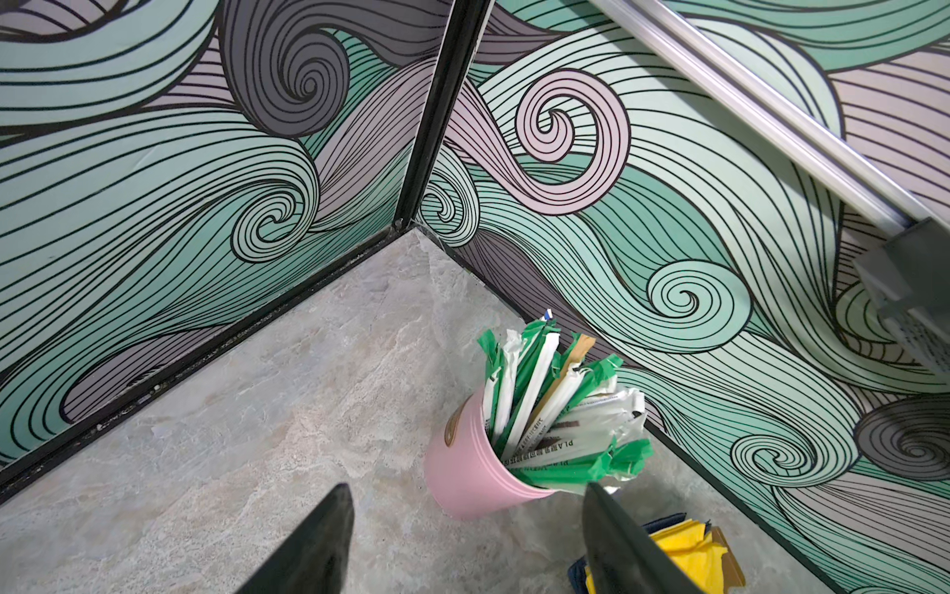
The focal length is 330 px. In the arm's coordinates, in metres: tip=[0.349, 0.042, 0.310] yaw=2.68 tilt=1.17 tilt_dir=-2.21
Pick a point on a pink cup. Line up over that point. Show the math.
Pink cup: at (470, 481)
Where the gripper would land: (340, 564)
Gap right in the picture: about 0.090 m
Gap up in the picture: about 0.054 m
Picture right, in the arm's axes = (cos(yaw), sin(yaw)) = (cos(2.68), sin(2.68)) = (-0.895, 0.445)
Picture up, in the arm's axes = (-sin(yaw), cos(yaw)) = (-0.445, -0.895)
Move = gap right * picture right + gap up * picture up = 0.090 * (-0.895, 0.445) + 0.054 * (-0.445, -0.895) = (-0.105, -0.008) m
Goal = tip + move = (0.349, 0.042) + (-0.105, -0.008) = (0.244, 0.034) m
Distance to move = sqrt((-0.105)^2 + (-0.008)^2) = 0.105 m
Already lined up (within 0.02 m)? 0.105 >= 0.02, so no
